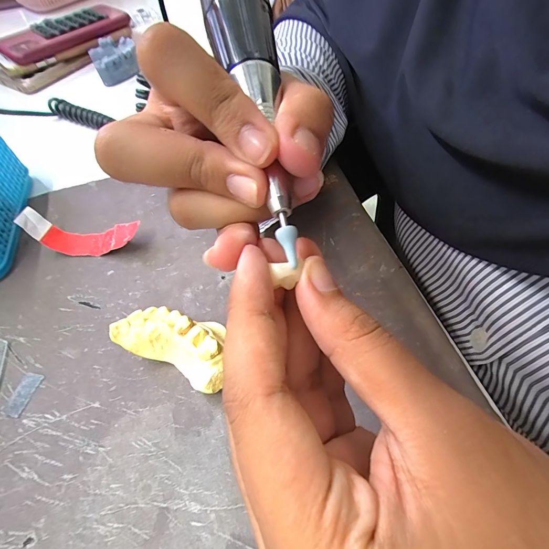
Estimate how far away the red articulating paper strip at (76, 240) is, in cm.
23.3
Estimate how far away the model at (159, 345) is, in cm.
18.3
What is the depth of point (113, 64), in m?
0.375
